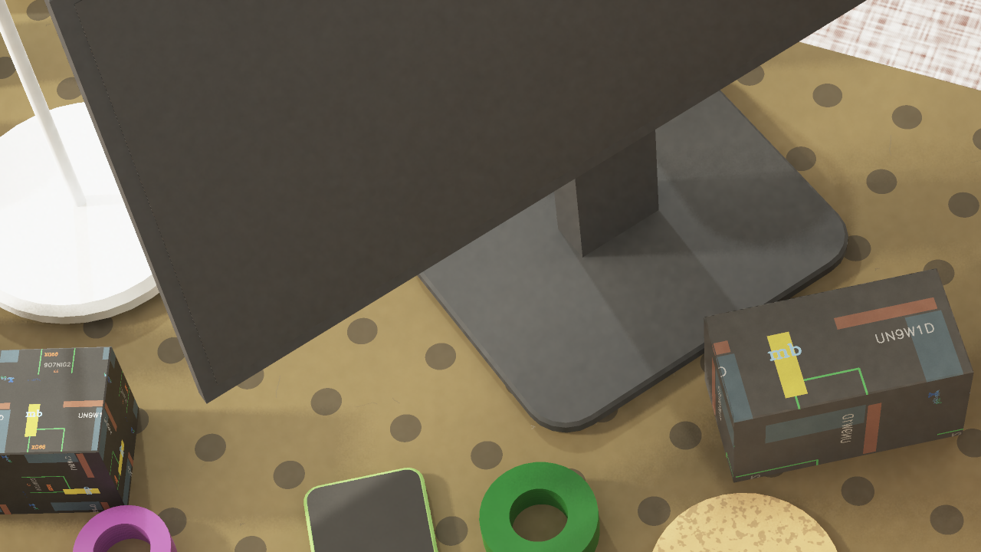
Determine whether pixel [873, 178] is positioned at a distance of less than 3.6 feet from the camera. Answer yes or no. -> no
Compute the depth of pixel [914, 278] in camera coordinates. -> 4.1 feet
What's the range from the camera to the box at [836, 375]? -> 4.0 feet
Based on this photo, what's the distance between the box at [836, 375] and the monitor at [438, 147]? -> 0.8 feet
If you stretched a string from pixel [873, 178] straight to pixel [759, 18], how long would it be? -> 0.5 feet
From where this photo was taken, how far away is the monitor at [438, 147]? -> 3.8 feet
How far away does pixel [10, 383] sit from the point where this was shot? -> 4.1 feet
